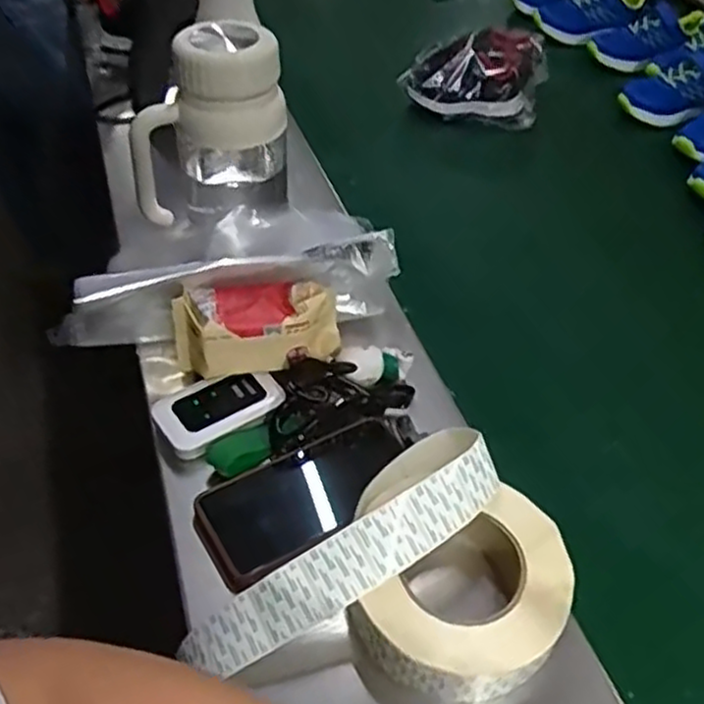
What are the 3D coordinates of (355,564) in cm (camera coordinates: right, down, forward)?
(0.2, 12.9, 46.1)

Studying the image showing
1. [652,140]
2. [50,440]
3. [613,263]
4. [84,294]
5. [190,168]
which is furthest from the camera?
[50,440]

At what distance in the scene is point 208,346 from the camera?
23.20 inches

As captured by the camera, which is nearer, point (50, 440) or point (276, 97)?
point (276, 97)

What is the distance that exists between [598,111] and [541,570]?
2.735ft

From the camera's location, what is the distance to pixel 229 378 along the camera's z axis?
61.2cm

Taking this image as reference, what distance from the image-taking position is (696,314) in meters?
0.850

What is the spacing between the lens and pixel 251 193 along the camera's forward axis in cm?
75.4

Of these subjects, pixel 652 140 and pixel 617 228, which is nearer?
pixel 617 228

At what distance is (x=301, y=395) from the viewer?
589mm

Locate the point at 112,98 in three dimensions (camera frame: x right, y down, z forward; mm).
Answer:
(-324, -342, 1021)

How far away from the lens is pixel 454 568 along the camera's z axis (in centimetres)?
53.4

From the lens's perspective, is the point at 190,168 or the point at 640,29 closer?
the point at 190,168

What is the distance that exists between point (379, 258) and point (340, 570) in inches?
11.70

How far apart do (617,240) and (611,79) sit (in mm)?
393

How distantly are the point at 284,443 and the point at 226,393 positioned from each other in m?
0.081

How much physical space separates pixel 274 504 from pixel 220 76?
0.359 m

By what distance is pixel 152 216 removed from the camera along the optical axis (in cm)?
72.4

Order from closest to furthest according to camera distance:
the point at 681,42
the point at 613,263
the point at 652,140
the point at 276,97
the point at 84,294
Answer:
the point at 84,294, the point at 276,97, the point at 613,263, the point at 652,140, the point at 681,42

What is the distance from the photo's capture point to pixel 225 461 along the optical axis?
1.844 ft

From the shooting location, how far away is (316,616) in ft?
1.504

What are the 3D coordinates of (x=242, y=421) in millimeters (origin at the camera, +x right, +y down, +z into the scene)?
(-86, 54, 589)

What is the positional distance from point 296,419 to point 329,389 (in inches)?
1.39
